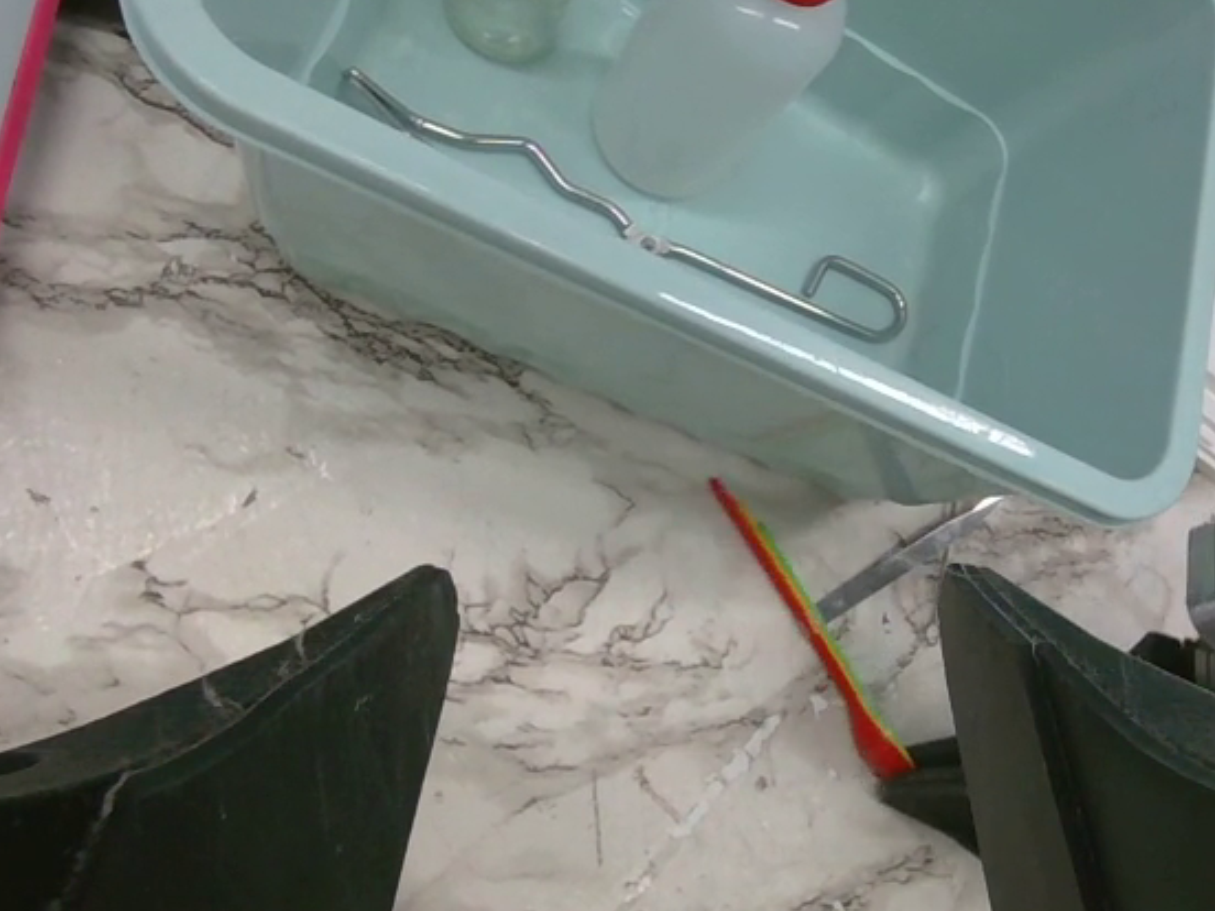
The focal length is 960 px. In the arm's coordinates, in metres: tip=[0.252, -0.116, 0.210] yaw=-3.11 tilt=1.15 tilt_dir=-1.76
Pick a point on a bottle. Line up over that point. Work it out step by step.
Bottle: at (736, 38)
Where the gripper would land: (466, 645)
Gap right in the picture ~ 0.050 m
Gap up in the picture ~ 0.180 m
Picture right, in the arm's axes = (cos(yaw), sin(yaw)) = (cos(-3.11), sin(-3.11)) = (-1.000, -0.032)
Picture up, in the arm's axes = (-sin(yaw), cos(yaw)) = (0.032, -1.000)
Move = gap right * picture right + gap up * picture up = 0.050 * (-1.000, -0.032) + 0.180 * (0.032, -1.000) = (-0.044, -0.182) m
New position = tip + move = (0.252, -0.116) + (-0.044, -0.182) = (0.208, -0.298) m
Length of the move = sqrt((-0.044)**2 + (-0.182)**2) = 0.187 m
Lined up to begin with (within 0.02 m)? 0.187 >= 0.02, so no
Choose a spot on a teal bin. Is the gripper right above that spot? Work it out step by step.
Teal bin: at (995, 159)
Where the gripper would land: (466, 645)
Gap right in the picture ~ 0.205 m
Gap up in the picture ~ 0.210 m
Picture right, in the arm's axes = (cos(yaw), sin(yaw)) = (cos(-3.11), sin(-3.11)) = (-1.000, -0.032)
Picture up, in the arm's axes = (-sin(yaw), cos(yaw)) = (0.032, -1.000)
Move = gap right * picture right + gap up * picture up = 0.205 * (-1.000, -0.032) + 0.210 * (0.032, -1.000) = (-0.198, -0.217) m
New position = tip + move = (0.252, -0.116) + (-0.198, -0.217) = (0.054, -0.333) m
Length of the move = sqrt((-0.198)**2 + (-0.217)**2) = 0.294 m
Lined up (within 0.02 m)? 0.294 >= 0.02, so no
